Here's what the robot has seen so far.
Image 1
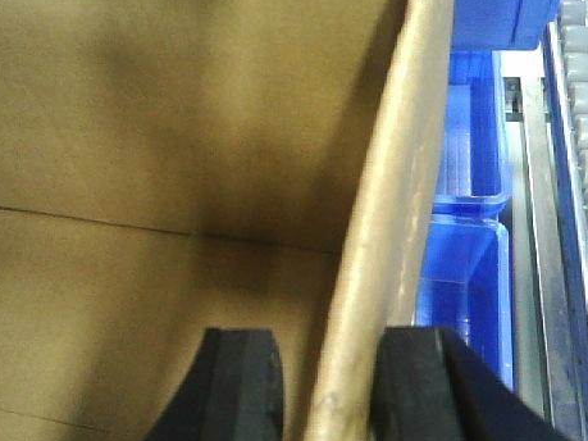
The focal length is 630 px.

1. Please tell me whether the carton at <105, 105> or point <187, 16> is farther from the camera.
carton at <105, 105>
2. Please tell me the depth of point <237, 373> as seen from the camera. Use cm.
9.9
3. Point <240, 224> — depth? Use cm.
35.3
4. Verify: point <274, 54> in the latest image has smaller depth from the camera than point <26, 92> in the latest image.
Yep
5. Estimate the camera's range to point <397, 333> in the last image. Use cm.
11.0
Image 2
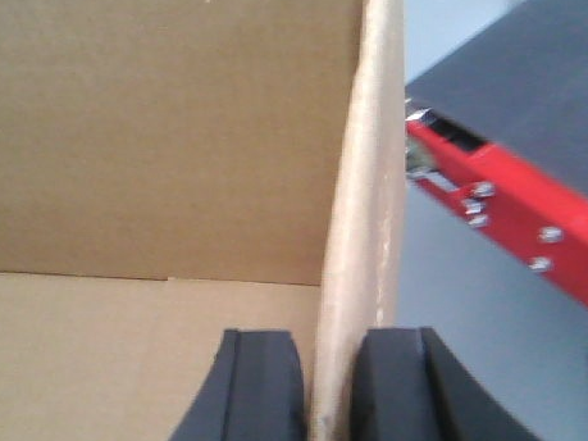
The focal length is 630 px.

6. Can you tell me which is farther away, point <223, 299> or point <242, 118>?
point <223, 299>
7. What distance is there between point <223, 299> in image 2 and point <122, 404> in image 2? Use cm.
7.3
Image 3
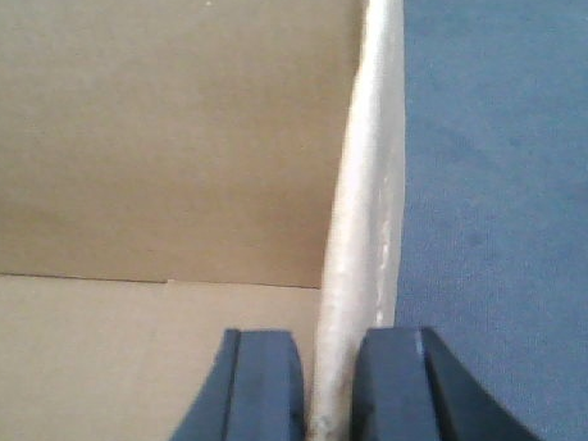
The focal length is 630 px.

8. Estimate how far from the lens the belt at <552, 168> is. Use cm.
55.0
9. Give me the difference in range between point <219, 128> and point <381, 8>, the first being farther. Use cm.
12.0
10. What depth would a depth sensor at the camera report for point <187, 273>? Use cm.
37.2
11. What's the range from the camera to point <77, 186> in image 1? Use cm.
35.1
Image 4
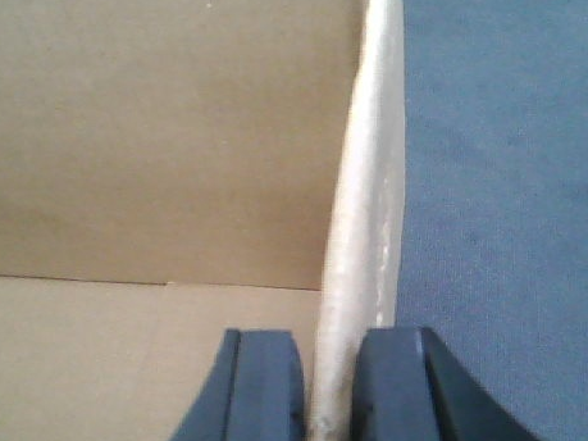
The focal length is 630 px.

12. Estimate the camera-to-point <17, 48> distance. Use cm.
24.1
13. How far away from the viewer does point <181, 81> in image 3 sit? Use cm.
23.9
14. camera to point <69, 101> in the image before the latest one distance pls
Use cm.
26.7
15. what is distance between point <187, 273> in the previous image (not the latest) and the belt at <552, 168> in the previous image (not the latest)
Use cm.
34.8
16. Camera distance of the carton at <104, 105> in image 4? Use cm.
26.7
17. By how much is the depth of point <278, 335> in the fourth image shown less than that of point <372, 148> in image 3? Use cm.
2.2
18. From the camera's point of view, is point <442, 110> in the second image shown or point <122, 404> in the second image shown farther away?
point <442, 110> in the second image shown
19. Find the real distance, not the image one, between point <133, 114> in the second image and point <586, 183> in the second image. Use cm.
40.8
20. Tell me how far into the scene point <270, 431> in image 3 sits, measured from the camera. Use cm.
8.4
